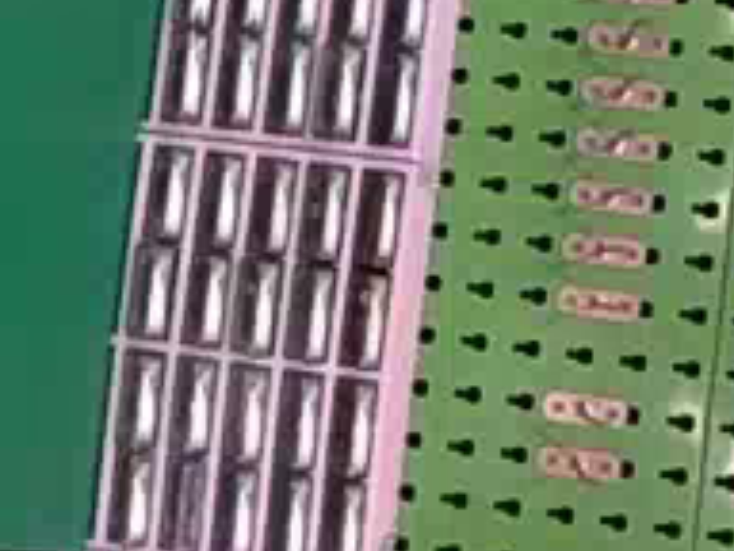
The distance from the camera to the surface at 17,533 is 0.59 m.
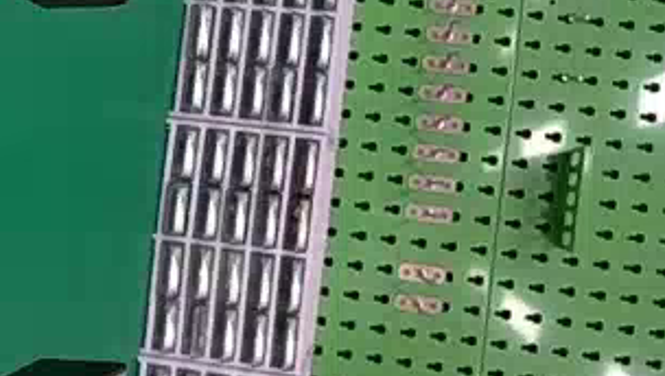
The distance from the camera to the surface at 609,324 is 0.74 m.
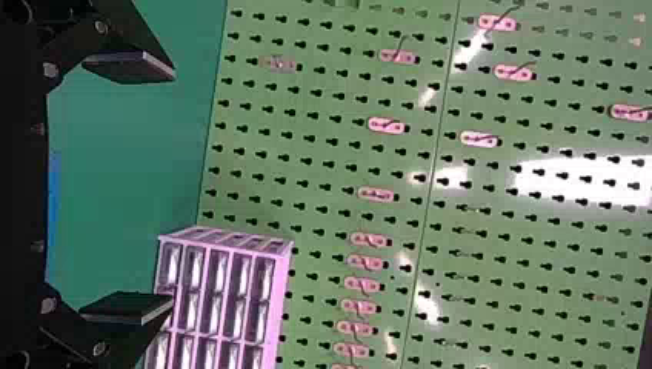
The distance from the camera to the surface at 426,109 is 0.75 m.
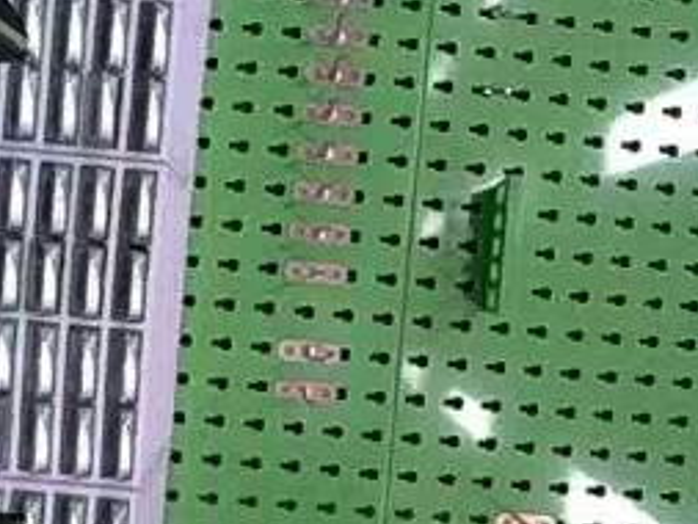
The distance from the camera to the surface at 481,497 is 0.76 m.
